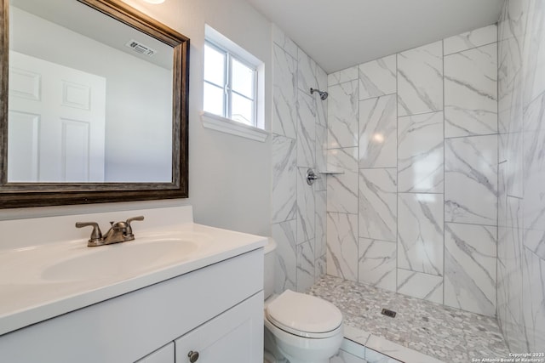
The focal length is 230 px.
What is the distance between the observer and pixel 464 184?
1.89 m

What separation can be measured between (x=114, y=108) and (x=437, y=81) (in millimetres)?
2410

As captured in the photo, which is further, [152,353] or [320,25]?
[320,25]

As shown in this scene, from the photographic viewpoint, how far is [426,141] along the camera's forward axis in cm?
205

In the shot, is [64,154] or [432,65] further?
[432,65]

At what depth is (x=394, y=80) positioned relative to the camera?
7.23ft

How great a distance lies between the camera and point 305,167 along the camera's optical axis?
7.21 feet

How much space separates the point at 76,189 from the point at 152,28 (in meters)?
0.79

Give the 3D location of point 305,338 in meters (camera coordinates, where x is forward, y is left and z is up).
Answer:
(1.09, -0.16, -0.75)

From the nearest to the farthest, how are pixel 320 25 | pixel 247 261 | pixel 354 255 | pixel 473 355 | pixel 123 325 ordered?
pixel 123 325, pixel 247 261, pixel 473 355, pixel 320 25, pixel 354 255

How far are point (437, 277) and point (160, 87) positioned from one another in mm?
2507

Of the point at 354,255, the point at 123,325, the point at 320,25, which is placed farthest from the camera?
the point at 354,255

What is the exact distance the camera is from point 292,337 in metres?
1.12

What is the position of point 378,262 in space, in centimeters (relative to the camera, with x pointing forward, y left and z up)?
(227, -104, -79)

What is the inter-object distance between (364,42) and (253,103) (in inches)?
46.8

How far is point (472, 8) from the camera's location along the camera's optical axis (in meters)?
1.64

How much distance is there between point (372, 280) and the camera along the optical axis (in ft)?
7.53

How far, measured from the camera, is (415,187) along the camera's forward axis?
208 centimetres

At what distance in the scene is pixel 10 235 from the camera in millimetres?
734

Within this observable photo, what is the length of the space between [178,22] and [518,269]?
7.32 feet

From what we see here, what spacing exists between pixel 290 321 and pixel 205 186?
0.84 meters

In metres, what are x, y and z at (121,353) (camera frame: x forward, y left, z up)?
(0.52, 0.34, -0.39)

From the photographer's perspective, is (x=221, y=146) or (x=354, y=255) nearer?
(x=221, y=146)
